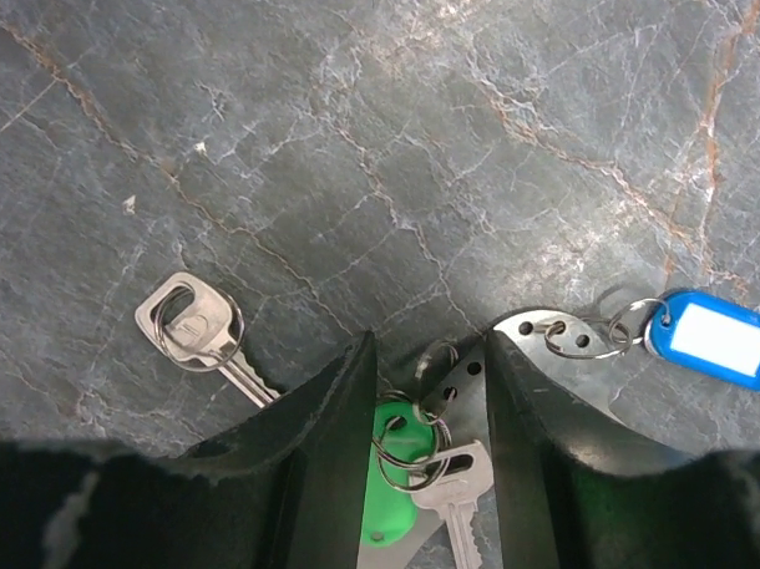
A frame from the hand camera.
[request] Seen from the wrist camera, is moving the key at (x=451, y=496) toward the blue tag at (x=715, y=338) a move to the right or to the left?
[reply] right
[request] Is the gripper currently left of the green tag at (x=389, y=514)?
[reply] Nope
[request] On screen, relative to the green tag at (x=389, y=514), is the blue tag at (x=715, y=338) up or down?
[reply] up
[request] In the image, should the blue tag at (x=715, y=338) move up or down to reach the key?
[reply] down
